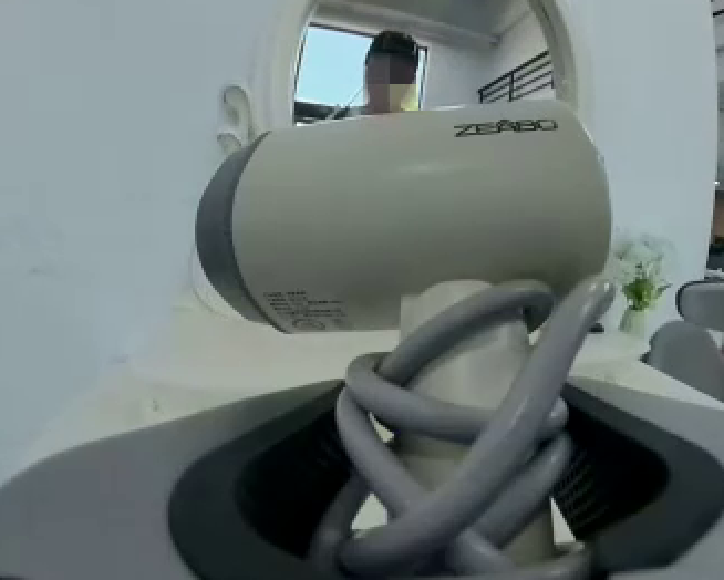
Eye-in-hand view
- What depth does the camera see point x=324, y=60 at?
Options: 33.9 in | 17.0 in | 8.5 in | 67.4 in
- 17.0 in
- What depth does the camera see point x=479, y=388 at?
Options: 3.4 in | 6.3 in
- 3.4 in
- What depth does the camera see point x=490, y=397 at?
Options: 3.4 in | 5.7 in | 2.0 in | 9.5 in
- 3.4 in
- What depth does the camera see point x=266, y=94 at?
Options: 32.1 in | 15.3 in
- 15.3 in
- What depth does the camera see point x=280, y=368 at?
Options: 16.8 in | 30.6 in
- 16.8 in
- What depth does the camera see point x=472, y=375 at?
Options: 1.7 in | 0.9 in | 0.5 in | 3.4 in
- 3.4 in
